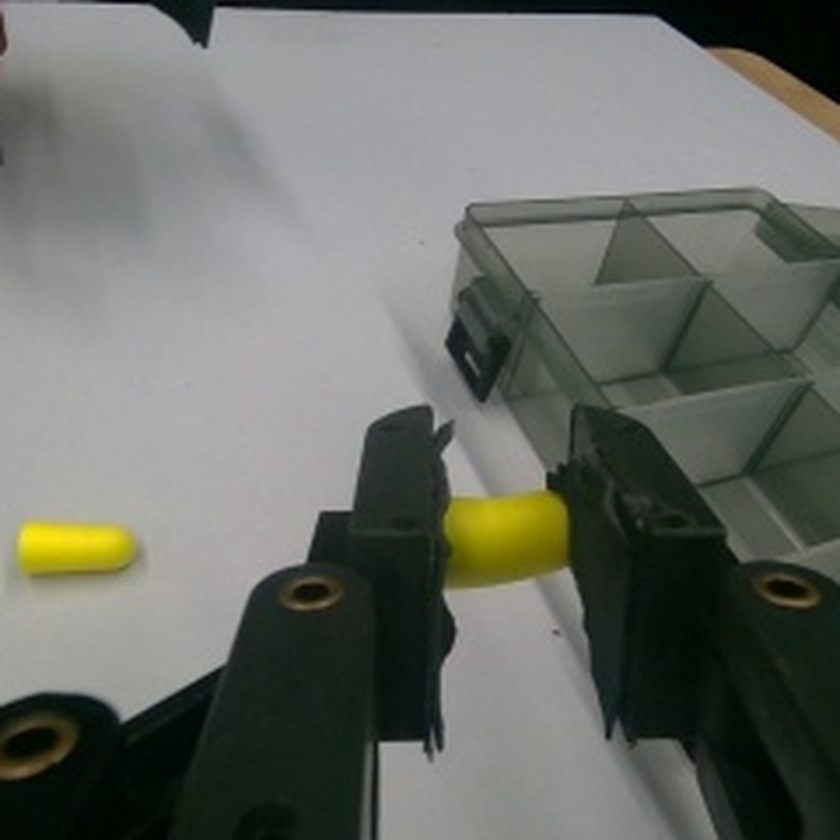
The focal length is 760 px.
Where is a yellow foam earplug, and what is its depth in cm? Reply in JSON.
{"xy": [505, 533], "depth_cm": 9.6}
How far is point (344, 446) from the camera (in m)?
0.225
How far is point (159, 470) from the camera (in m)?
0.208
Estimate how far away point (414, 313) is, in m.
0.274
